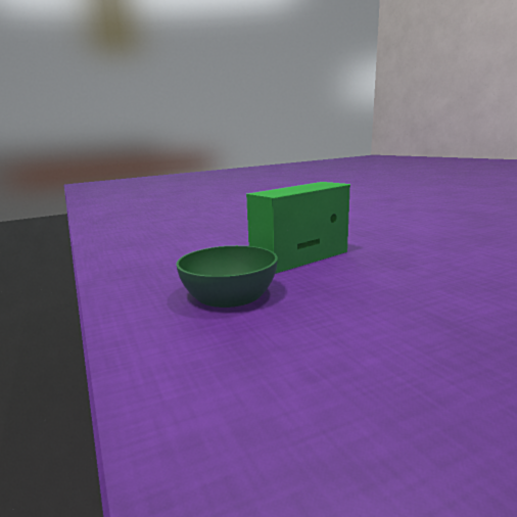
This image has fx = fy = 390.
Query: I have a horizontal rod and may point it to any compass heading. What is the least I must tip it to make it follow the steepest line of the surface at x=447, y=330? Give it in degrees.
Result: 0°
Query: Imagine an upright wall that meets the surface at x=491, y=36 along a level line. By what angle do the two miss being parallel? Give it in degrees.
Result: 0°
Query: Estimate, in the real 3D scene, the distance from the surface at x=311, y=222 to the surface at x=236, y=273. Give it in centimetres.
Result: 7.5 centimetres
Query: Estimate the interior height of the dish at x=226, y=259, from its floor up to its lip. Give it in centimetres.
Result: 2.1 centimetres
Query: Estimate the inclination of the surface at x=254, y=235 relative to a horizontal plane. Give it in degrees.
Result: 90°
